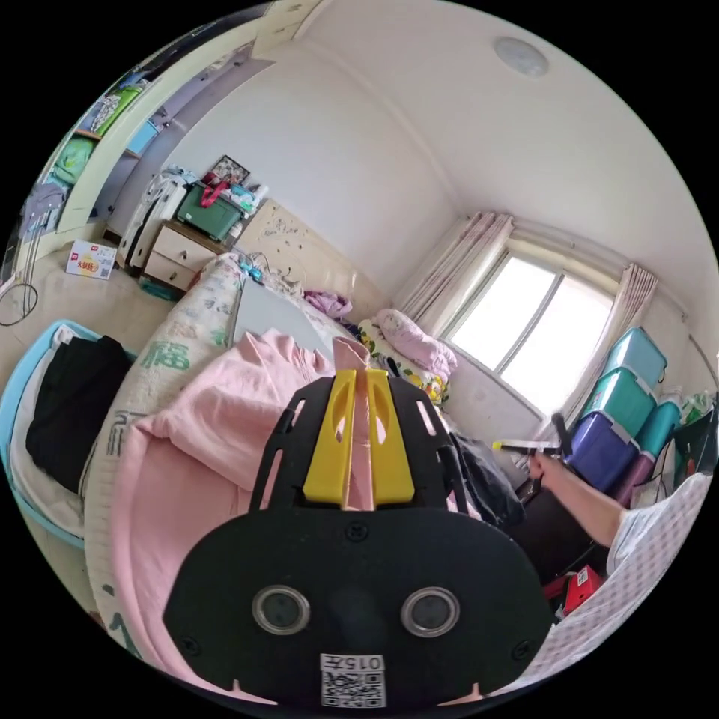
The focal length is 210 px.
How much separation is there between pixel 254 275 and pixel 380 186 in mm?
1895

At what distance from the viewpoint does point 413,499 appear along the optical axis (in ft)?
0.198

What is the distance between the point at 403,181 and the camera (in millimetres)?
2047

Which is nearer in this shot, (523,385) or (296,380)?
(296,380)

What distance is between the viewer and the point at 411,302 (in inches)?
107.80

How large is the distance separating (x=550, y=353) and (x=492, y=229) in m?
1.792

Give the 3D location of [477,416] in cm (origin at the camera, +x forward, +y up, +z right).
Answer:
(187.2, -50.4, 114.9)

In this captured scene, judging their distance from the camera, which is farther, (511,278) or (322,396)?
(511,278)

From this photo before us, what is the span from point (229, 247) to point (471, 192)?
3131 millimetres

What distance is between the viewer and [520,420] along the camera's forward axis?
5.213 ft

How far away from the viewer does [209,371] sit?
316 mm

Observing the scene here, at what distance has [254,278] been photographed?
138.1 cm

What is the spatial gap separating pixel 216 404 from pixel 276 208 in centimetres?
226.9

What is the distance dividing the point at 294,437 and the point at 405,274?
3197 millimetres

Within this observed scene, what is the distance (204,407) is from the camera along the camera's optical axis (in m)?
0.262

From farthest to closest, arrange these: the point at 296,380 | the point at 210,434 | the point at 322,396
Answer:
the point at 296,380 → the point at 210,434 → the point at 322,396

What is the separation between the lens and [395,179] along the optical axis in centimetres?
199.8

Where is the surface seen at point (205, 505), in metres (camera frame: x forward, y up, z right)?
(0.161, -0.152, -0.171)

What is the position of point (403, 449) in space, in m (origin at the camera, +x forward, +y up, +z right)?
(0.075, -0.031, 0.016)

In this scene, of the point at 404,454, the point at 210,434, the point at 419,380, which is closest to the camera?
the point at 404,454

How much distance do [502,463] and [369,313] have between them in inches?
92.24

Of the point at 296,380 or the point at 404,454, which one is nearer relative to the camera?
the point at 404,454

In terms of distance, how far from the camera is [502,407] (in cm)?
174.7
